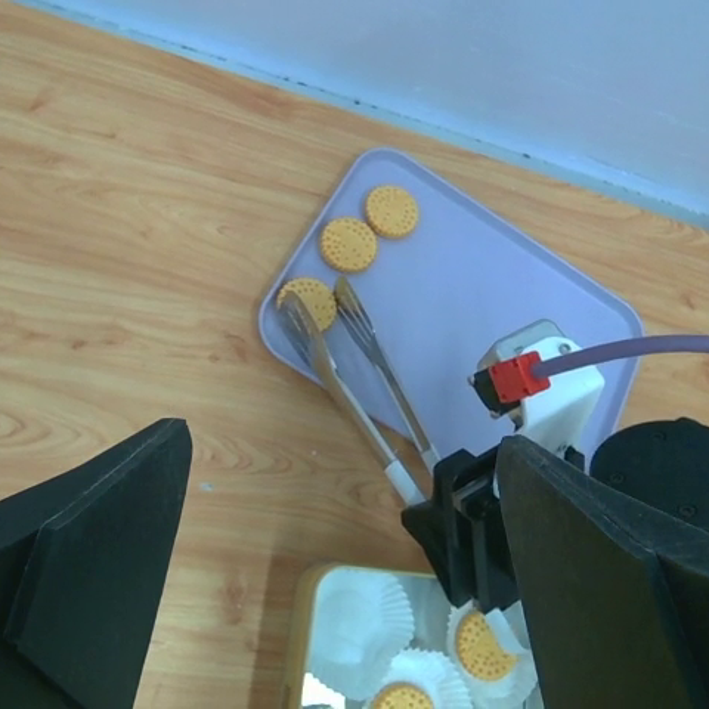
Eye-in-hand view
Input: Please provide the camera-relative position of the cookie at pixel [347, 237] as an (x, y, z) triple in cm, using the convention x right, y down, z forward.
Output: (0.3, -10.1, 52.3)
